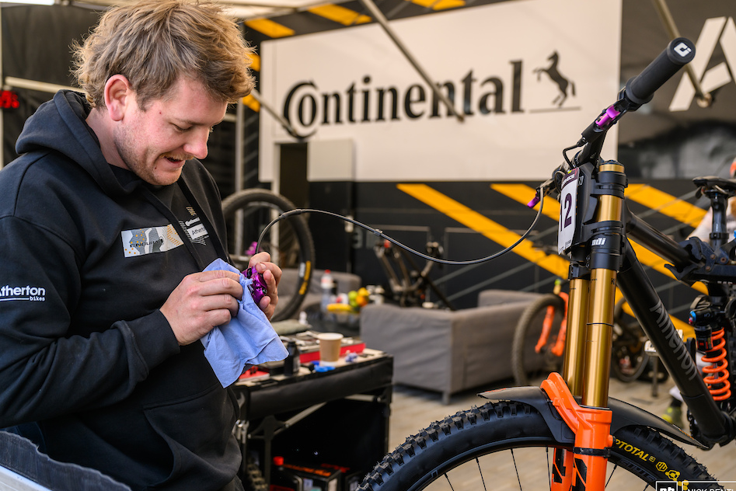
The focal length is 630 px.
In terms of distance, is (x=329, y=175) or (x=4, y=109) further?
(x=329, y=175)

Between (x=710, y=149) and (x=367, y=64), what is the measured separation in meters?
3.98

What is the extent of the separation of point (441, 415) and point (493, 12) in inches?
175

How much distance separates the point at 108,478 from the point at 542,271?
585 centimetres

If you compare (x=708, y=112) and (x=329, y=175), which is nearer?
(x=708, y=112)

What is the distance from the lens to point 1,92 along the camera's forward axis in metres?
6.56

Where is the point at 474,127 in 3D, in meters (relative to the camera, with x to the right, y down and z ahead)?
(1.15, -1.27, 6.78)

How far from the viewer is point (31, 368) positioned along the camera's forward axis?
0.87m

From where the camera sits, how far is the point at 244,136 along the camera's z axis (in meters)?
8.98

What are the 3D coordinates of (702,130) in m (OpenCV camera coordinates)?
(2.90, -1.00, 5.38)

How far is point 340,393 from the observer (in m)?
2.30

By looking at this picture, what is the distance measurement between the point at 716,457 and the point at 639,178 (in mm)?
2929

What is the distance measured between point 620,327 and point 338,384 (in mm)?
3479

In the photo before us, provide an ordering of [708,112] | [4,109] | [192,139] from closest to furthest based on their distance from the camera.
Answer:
[192,139], [708,112], [4,109]

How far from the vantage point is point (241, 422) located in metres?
1.91

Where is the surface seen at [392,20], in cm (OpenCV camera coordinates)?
(29, -267, 747)

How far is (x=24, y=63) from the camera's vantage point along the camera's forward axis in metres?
6.86

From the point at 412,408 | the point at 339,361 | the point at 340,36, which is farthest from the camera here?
the point at 340,36

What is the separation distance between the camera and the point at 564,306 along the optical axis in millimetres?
4577

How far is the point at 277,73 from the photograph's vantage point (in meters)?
8.55

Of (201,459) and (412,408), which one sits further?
(412,408)

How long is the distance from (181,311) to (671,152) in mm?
5511

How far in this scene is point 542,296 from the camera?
476cm
